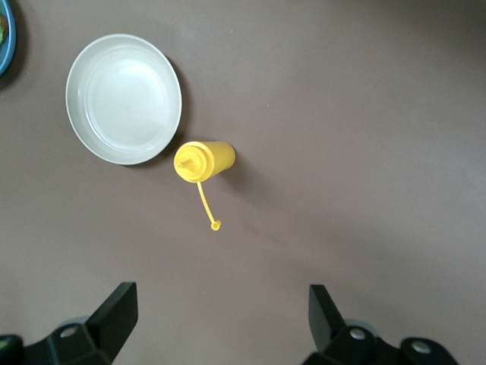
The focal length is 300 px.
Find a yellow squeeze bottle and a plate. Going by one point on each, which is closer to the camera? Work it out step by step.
Yellow squeeze bottle: pixel (198, 160), depth ≈ 32.6 cm
Plate: pixel (124, 99), depth ≈ 47.9 cm
Comparison: 32.6 < 47.9
Answer: yellow squeeze bottle
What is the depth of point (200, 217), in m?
0.498
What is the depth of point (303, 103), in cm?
43.9
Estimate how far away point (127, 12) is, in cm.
46.1
